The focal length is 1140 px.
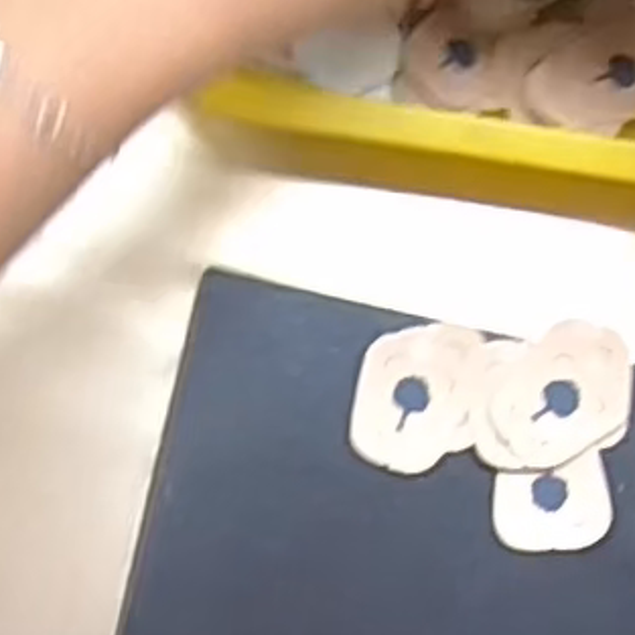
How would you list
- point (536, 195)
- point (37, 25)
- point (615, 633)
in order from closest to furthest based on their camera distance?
point (37, 25)
point (615, 633)
point (536, 195)

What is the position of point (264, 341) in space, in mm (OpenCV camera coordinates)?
(-16, 7, 350)

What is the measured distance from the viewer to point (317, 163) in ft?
1.251

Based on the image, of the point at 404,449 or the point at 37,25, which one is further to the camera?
the point at 404,449

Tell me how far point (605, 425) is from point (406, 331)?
67 millimetres

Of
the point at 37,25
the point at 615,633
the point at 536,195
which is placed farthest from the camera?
the point at 536,195

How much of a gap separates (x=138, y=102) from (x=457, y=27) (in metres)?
0.150

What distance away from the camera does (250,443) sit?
34.6 cm

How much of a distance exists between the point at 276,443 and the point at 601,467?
99 millimetres

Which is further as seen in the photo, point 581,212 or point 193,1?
point 581,212

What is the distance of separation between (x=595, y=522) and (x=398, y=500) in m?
0.060

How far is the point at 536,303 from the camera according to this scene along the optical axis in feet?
1.337

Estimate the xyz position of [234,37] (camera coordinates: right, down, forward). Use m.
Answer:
(-0.019, -0.063, 0.255)

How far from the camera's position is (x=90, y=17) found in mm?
244

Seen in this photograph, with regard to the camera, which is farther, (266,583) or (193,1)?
(266,583)

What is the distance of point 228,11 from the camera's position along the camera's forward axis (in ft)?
0.826

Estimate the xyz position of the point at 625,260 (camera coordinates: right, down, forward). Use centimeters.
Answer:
(11.0, -2.0, 40.0)

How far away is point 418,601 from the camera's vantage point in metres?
0.343

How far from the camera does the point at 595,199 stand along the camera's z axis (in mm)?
387

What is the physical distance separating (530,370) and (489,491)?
39 millimetres

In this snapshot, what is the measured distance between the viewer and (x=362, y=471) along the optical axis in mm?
344

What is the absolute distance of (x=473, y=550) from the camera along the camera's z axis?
0.344 metres

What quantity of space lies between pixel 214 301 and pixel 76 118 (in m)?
0.121
